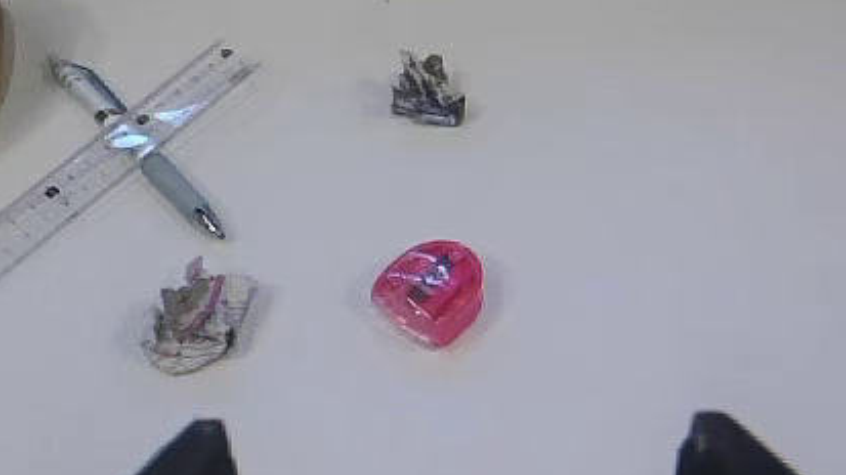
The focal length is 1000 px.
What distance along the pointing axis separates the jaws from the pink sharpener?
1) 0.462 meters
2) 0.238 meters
2) 0.238 meters
